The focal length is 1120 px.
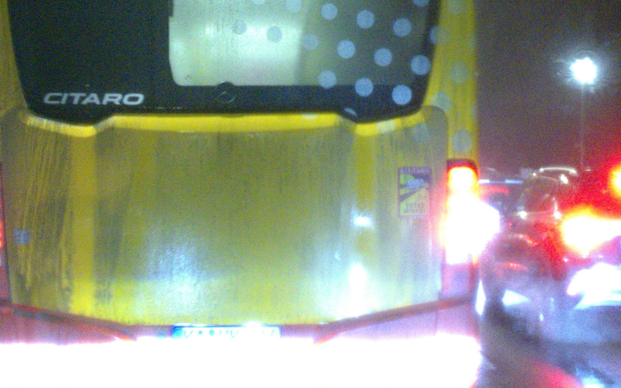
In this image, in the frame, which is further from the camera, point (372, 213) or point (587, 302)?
point (587, 302)

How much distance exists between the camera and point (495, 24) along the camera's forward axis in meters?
5.46

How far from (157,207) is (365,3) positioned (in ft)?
4.53

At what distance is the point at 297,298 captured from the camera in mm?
5369

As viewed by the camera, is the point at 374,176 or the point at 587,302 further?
the point at 587,302

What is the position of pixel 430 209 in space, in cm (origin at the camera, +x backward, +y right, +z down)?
(-539, 58, 8)

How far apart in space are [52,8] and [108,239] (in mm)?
1123

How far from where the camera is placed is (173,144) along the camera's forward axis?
211 inches

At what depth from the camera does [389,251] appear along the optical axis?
17.7 feet

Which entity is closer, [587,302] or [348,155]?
[348,155]

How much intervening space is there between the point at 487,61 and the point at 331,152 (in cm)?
89

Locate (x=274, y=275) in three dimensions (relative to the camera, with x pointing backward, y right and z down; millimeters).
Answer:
(-5360, -173, 390)

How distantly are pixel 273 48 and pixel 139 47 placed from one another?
0.64 meters

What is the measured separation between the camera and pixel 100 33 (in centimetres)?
535

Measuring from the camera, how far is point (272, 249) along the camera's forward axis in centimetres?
535

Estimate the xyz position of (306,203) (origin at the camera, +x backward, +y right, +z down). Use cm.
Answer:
(-535, -2, 5)

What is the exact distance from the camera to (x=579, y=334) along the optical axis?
1001 centimetres

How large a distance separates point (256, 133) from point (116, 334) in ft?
3.83

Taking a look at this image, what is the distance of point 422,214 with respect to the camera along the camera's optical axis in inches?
212

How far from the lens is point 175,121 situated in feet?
17.6

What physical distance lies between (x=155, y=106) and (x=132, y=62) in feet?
0.77
